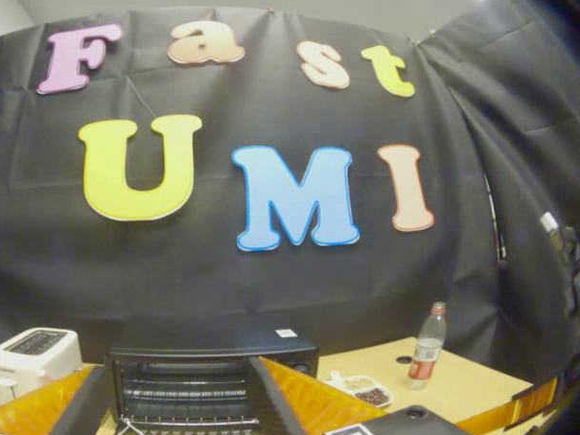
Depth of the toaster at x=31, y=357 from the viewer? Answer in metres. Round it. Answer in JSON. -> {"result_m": 0.33}
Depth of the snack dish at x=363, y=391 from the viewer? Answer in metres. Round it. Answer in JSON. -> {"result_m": 0.58}
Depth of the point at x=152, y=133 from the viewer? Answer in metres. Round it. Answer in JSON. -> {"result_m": 0.79}
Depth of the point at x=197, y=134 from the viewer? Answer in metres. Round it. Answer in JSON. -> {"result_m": 0.83}
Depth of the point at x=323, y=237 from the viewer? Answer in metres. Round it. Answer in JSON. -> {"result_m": 0.87}
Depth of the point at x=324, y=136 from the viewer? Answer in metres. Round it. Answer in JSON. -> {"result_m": 0.94}
